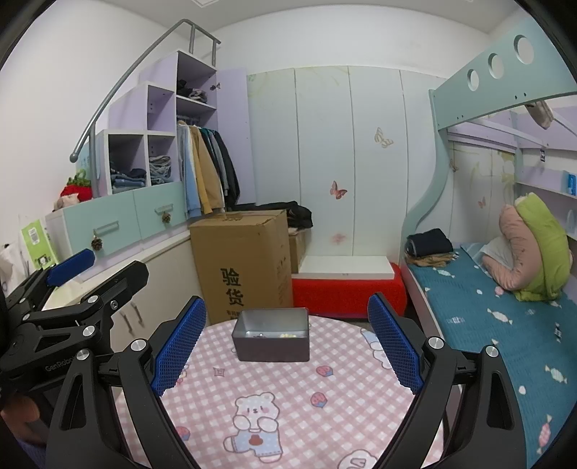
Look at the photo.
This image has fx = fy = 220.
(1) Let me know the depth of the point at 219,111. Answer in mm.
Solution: The point at 219,111 sits about 1481 millimeters away.
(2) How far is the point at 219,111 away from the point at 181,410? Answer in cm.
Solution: About 180.3 centimeters.
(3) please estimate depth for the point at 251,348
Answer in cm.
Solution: It's about 38.5 centimeters away.
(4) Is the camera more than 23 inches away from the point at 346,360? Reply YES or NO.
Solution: NO
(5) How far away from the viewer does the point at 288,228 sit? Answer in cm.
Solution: Estimated at 144.7 centimeters.
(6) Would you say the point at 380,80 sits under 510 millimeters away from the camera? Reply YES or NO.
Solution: NO
